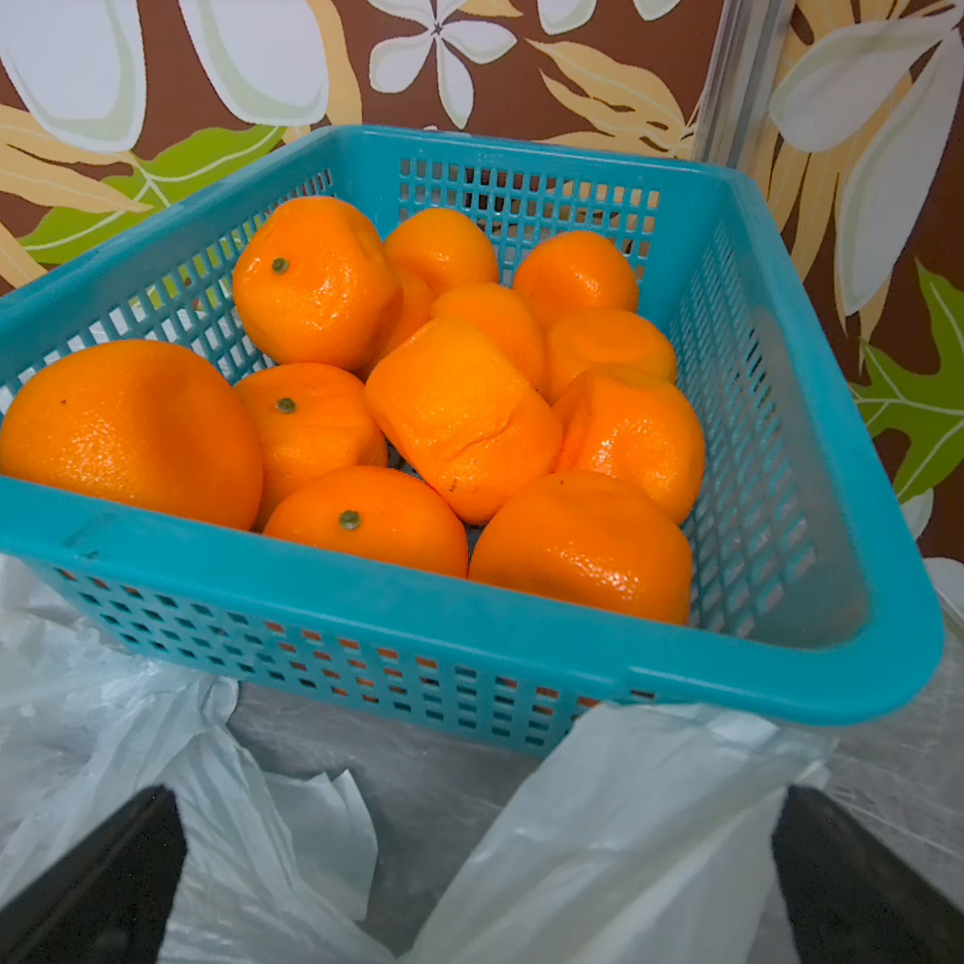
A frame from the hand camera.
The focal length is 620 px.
TCP correction for the teal basket at <828, 654> - 64 mm to the right, 9 mm up
the teal basket at <828, 654> depth along approach from the jaw tips - 26 mm
